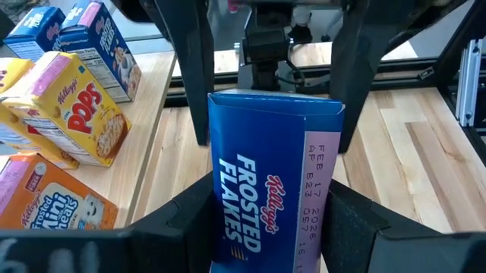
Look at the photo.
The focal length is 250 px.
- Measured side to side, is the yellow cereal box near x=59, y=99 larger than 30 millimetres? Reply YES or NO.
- YES
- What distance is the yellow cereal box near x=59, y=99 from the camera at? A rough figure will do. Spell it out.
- Two hundred forty-seven millimetres
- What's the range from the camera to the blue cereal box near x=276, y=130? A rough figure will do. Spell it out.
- Seventy-four millimetres
